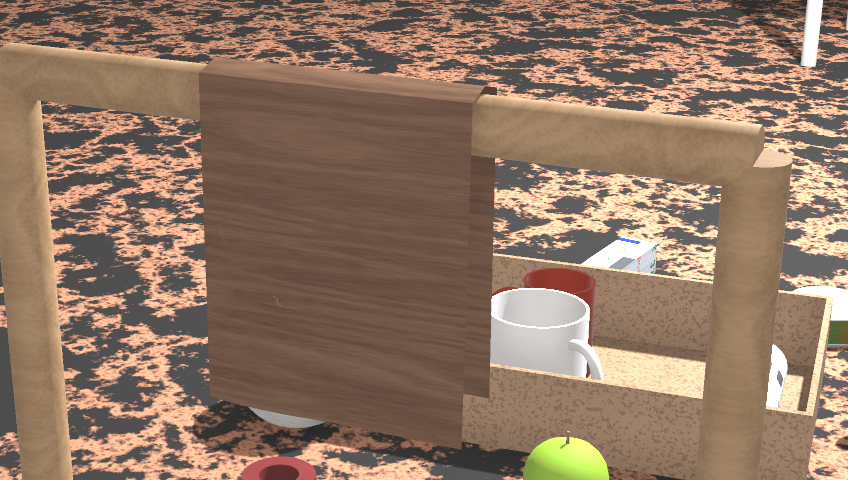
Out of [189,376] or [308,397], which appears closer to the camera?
[308,397]

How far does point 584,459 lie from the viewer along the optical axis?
1.055m

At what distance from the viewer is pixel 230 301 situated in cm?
67.1

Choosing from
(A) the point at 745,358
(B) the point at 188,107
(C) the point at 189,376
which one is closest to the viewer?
(A) the point at 745,358

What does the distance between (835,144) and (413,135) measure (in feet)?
5.265

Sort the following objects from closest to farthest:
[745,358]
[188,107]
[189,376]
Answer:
1. [745,358]
2. [188,107]
3. [189,376]

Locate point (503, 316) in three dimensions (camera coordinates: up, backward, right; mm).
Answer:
(-69, -1253, 72)

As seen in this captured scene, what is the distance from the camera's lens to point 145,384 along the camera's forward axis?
1.294 m

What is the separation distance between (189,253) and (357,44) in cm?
117.0

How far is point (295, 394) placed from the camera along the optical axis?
2.202ft

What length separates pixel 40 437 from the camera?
2.480 feet

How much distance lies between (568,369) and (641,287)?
209 millimetres

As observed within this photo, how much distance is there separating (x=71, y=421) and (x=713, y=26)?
2.022 meters

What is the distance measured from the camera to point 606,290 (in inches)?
54.50

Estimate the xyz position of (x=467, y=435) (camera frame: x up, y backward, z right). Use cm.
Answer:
(-16.8, -119.3, 3.7)

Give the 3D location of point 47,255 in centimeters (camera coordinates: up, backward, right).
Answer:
(-0.8, -72.8, -19.7)

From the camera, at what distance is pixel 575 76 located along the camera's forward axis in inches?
97.57

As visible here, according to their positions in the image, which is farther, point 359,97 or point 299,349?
point 299,349

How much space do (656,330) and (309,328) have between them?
0.779 metres

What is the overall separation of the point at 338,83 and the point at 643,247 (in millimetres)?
976

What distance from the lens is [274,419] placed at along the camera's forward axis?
1192 millimetres

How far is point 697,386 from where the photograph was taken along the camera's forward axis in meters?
1.297
